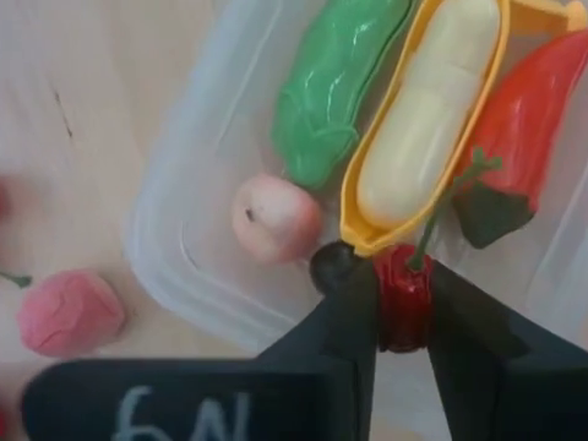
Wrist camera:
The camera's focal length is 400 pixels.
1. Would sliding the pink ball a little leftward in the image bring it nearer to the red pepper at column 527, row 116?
No.
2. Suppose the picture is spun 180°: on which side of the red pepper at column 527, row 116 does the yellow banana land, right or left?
Right.
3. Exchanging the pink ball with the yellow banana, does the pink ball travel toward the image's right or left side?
Right.
